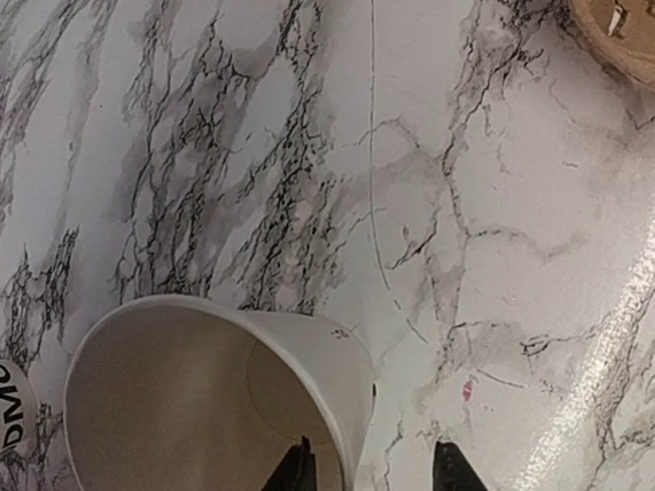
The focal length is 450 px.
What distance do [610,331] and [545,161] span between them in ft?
0.274

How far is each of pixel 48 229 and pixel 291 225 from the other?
6.83 inches

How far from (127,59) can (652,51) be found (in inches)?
11.93

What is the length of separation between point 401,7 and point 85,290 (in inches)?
9.50

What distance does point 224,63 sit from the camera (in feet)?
0.763

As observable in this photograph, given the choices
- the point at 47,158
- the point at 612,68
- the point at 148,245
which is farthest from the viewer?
the point at 47,158

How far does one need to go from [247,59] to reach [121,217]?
114 mm

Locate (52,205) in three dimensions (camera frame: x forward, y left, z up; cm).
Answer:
(26.2, 18.2, 2.5)

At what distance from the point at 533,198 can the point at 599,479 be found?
0.459 ft

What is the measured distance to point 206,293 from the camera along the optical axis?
0.225 metres

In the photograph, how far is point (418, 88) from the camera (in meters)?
0.203

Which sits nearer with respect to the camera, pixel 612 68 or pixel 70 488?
pixel 612 68

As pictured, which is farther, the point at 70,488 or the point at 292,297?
the point at 70,488

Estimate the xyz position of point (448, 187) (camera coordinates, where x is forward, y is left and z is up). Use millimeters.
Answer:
(197, -54, 26)

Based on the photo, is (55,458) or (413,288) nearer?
(413,288)

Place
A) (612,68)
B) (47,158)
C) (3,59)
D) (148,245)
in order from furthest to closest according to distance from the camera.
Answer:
1. (3,59)
2. (47,158)
3. (148,245)
4. (612,68)

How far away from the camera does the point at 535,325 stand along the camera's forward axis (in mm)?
182

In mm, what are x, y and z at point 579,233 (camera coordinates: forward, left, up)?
(179, -112, 5)

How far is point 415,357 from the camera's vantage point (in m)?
0.196

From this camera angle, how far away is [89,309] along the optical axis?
0.810 ft

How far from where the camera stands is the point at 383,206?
0.204m

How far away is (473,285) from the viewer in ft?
0.627

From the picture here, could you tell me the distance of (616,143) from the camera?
176 mm
